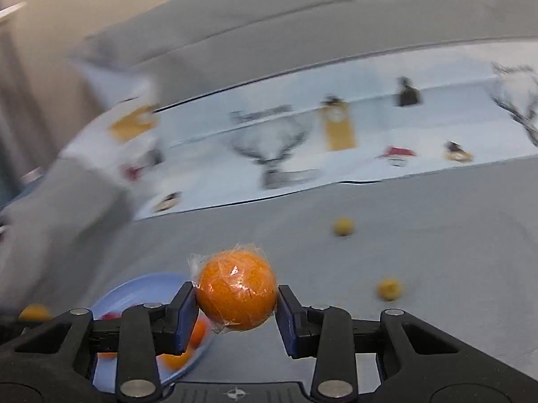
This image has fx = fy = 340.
Between saying the plate seen at [162, 286] is on the photo's right and saying it is on the photo's left, which is accurate, the second or the first?
=> The second
Want the plate seen at [162, 286] closer to the image centre? Push it from which side, right or left?
=> Left
